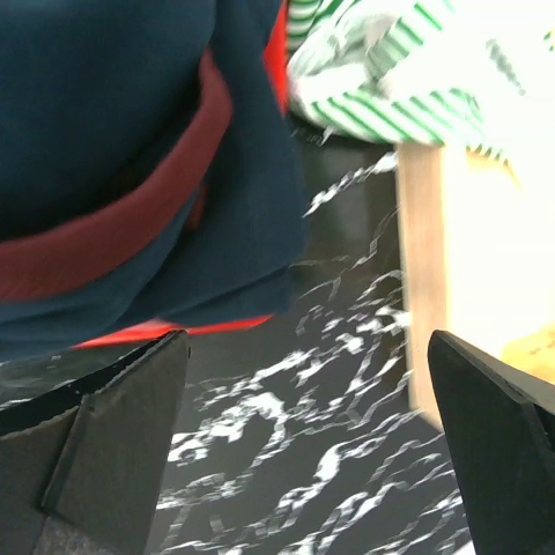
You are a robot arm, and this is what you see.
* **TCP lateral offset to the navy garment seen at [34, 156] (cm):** left 6.4
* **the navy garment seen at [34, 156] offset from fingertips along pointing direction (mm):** 10
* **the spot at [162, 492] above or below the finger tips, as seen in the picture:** below
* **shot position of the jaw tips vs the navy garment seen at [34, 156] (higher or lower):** lower
